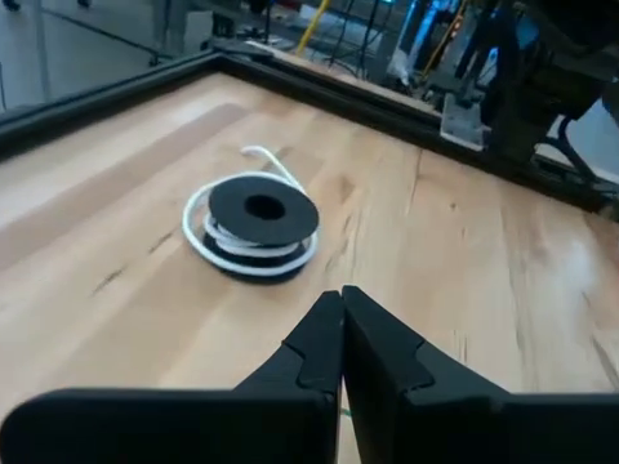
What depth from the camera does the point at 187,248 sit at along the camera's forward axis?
0.850ft

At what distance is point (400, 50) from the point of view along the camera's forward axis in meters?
2.013

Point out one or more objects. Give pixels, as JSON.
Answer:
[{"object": "black cord", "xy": [258, 221]}]

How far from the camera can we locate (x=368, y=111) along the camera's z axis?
1.617ft

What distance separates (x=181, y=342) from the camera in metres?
0.205

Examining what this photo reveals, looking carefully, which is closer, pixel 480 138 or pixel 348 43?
pixel 480 138

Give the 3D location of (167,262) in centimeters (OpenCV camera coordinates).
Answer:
(-8.4, 1.8, 24.5)

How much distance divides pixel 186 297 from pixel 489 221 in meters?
0.291

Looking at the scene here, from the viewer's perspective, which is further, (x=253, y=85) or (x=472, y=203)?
(x=253, y=85)

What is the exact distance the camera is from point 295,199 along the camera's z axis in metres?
0.271

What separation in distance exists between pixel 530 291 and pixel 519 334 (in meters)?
0.057

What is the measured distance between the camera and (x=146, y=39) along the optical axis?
2756 millimetres

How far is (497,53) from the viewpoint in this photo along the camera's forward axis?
46.9 cm

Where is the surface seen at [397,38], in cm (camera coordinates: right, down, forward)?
(40.9, -89.8, 193.5)

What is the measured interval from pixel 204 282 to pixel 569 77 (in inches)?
15.75

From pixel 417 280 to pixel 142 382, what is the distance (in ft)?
0.616

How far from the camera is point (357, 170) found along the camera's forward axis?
40.3cm

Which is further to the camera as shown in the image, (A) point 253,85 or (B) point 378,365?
(A) point 253,85
